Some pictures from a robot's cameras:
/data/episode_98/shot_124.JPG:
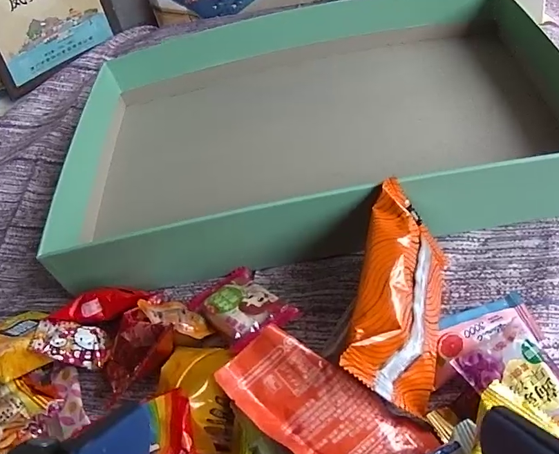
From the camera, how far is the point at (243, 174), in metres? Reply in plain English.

The point at (243, 174) appears at a camera distance of 0.384 metres.

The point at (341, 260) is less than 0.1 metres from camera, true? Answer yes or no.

No

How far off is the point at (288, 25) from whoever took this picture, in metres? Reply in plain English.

The depth of the point at (288, 25) is 0.440 metres.

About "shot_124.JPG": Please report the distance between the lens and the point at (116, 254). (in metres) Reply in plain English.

The z-distance from the camera to the point at (116, 254) is 0.305 metres.

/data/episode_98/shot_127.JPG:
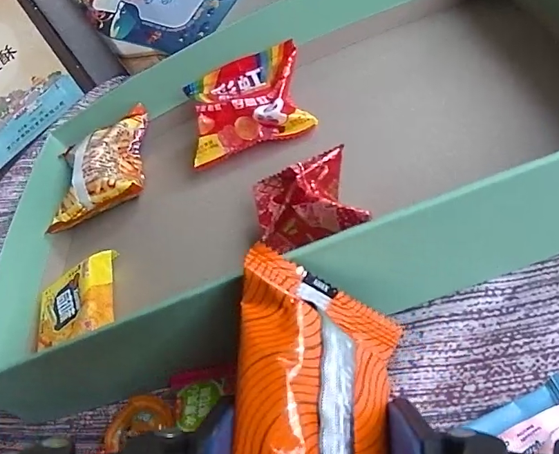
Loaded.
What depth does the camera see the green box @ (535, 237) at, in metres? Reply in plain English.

Looking through the camera, the green box @ (535, 237) is about 0.182 metres away.

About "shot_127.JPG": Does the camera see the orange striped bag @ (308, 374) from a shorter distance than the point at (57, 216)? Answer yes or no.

Yes

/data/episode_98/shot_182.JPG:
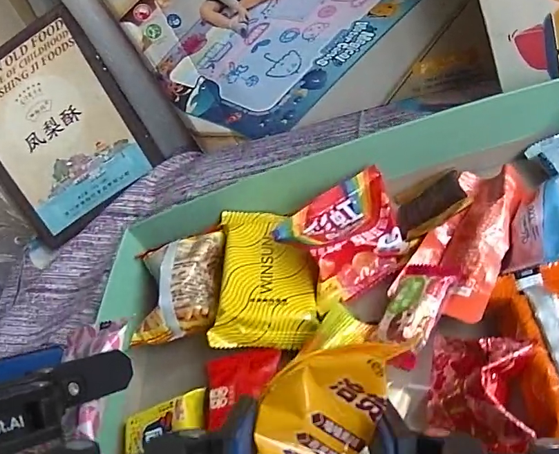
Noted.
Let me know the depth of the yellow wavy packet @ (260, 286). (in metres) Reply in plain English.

The depth at the yellow wavy packet @ (260, 286) is 0.317 metres.

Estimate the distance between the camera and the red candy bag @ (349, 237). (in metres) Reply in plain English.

The z-distance from the camera to the red candy bag @ (349, 237) is 0.304 metres.

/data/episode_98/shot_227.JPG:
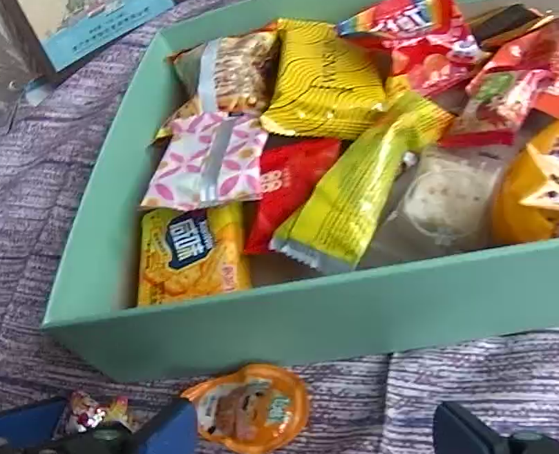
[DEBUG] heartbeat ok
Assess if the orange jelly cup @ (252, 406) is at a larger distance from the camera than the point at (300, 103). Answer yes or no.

No

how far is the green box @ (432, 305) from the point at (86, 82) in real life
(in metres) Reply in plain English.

Measured in 3D, the distance from the point at (86, 82) to the green box @ (432, 305) is 0.393 metres.

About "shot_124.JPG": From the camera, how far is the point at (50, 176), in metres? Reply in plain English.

The point at (50, 176) lies at roughly 0.450 metres from the camera.

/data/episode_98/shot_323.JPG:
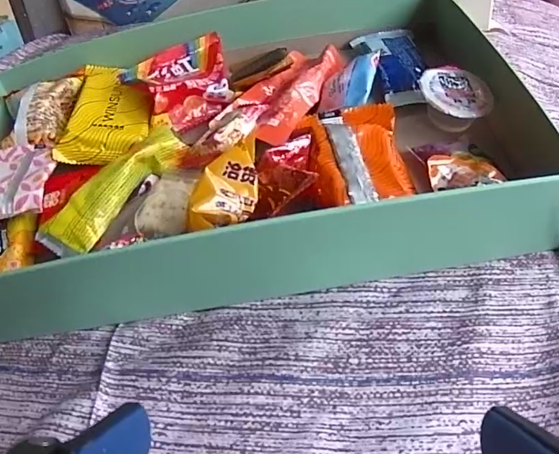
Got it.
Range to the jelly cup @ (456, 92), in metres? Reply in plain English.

The depth at the jelly cup @ (456, 92) is 0.306 metres.

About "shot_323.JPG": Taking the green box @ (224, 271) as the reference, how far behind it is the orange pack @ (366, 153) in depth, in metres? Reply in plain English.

The distance from the camera to the orange pack @ (366, 153) exceeds that to the green box @ (224, 271) by 0.046 metres.

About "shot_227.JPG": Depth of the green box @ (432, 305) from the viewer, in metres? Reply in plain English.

The photo places the green box @ (432, 305) at a depth of 0.164 metres.

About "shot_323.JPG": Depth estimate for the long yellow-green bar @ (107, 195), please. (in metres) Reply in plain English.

Along the camera's viewing axis, the long yellow-green bar @ (107, 195) is 0.281 metres out.

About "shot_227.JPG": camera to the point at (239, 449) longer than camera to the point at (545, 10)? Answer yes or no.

No

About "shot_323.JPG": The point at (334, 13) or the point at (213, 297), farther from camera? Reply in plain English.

Looking at the point at (334, 13) and the point at (213, 297), the one further back is the point at (334, 13).

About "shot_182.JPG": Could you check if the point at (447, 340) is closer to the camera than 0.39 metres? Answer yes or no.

Yes

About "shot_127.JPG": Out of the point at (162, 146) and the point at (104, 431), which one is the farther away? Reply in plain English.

Comparing how far the point at (162, 146) and the point at (104, 431) are from the camera, the farther is the point at (162, 146).

